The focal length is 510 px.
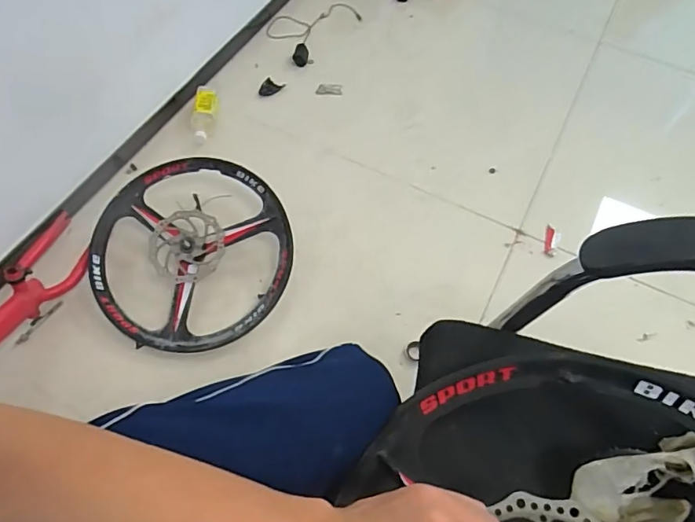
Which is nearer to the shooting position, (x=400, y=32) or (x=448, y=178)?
(x=448, y=178)

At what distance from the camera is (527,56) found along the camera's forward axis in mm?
1525

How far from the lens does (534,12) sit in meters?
1.632

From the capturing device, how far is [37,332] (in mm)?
1033

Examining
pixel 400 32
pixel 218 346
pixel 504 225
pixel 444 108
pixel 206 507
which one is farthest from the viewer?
pixel 400 32

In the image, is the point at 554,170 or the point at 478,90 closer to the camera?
the point at 554,170

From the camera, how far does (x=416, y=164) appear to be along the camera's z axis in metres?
1.279

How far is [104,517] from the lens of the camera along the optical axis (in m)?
0.302

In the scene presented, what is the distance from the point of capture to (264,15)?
1.532 m

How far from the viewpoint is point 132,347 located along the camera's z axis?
40.24 inches

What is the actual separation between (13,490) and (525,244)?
108.0cm

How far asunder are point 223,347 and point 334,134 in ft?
2.069

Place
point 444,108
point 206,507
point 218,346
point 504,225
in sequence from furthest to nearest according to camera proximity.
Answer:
point 444,108
point 504,225
point 218,346
point 206,507

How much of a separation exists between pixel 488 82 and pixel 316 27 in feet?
1.820

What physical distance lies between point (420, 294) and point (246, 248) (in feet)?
1.356

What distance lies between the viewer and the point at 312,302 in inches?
41.62

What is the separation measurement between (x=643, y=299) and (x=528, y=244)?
0.270 m

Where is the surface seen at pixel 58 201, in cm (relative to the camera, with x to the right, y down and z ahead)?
(-63.2, -13.0, 111.0)

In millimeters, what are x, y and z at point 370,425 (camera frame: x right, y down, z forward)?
(22, 160, 494)

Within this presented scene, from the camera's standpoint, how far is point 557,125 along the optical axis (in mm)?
1366

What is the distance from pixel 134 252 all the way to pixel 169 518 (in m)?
0.882

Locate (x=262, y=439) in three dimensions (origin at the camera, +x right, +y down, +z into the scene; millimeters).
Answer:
(-72, 151, 430)
